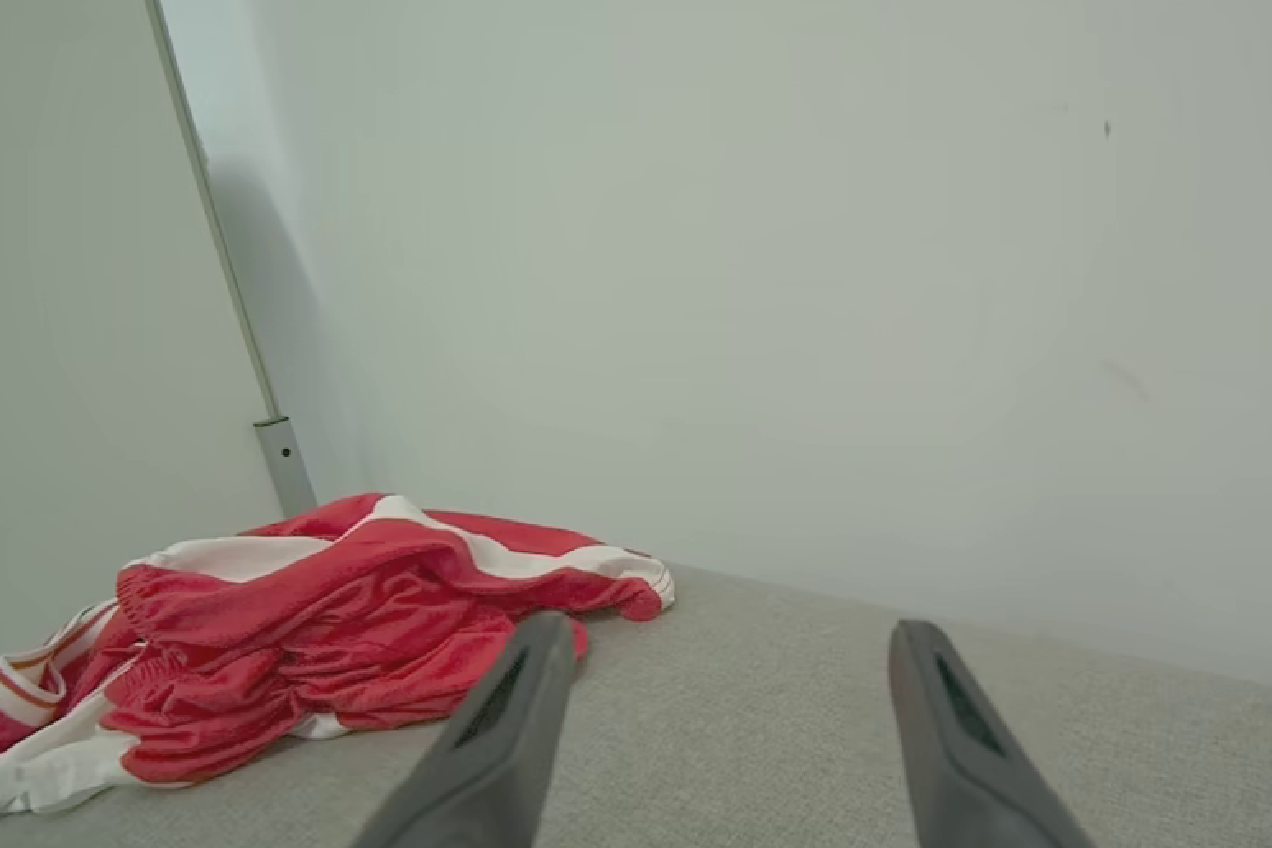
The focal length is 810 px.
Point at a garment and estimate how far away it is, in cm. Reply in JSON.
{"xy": [316, 626], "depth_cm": 34.7}
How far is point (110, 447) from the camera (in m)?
0.919
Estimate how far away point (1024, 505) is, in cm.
63.0
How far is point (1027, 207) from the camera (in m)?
0.550
